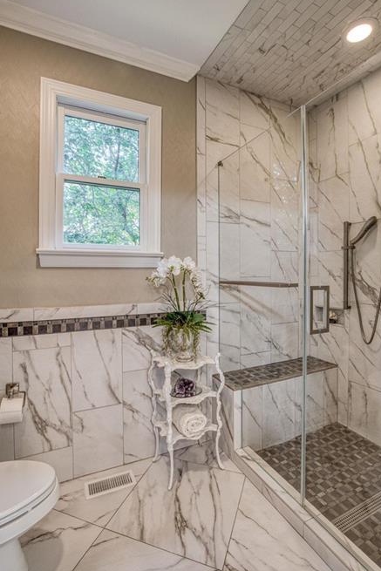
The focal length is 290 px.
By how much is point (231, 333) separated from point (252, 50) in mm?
1946

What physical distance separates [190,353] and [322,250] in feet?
3.33

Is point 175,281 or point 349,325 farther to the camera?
point 175,281

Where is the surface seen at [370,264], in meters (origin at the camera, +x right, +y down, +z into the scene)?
(1.00, -0.12, 1.60)

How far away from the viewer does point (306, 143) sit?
5.16 ft

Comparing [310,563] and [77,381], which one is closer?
[310,563]

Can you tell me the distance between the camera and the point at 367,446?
164cm

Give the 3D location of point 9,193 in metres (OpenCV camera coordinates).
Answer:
(-1.00, -0.51, 1.60)

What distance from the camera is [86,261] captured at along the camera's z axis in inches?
70.2

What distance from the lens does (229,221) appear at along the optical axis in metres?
2.19

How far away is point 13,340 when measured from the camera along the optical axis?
165 centimetres

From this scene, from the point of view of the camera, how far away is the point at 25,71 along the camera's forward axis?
1.61 metres

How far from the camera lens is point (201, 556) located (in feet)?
4.35

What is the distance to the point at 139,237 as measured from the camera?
78.5 inches

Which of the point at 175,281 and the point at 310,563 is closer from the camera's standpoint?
the point at 310,563

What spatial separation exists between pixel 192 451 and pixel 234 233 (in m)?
1.59

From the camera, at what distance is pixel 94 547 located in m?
1.39

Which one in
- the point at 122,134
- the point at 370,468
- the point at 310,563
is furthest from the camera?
the point at 122,134

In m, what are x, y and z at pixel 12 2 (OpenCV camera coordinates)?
(-0.95, -1.51, 1.49)

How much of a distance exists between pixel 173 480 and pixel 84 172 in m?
1.97

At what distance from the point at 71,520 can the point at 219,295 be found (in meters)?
1.54

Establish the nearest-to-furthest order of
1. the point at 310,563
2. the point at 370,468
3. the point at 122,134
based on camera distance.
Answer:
1. the point at 310,563
2. the point at 370,468
3. the point at 122,134

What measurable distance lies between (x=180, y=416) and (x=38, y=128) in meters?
1.89
